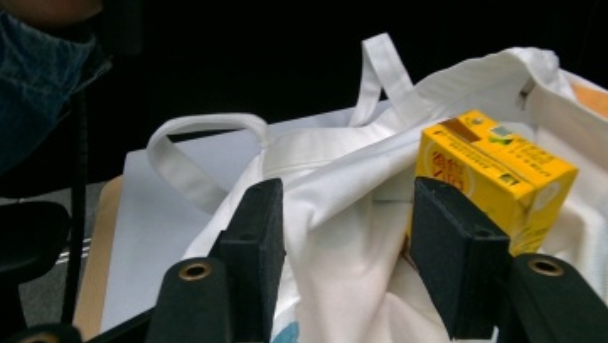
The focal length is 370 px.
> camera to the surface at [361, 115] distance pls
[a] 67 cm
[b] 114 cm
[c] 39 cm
c
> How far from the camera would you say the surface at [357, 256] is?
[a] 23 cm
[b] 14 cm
a
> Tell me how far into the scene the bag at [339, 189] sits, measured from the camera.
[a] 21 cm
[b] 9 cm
a
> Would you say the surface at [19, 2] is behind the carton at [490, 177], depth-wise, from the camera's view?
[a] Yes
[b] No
a
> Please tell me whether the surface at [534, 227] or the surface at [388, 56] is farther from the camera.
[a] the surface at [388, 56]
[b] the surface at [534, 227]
a
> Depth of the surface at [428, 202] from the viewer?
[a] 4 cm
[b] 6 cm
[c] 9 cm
c
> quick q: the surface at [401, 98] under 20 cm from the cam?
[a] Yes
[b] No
b
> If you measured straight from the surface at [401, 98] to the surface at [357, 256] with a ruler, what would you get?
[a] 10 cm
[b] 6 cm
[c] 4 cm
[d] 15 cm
d
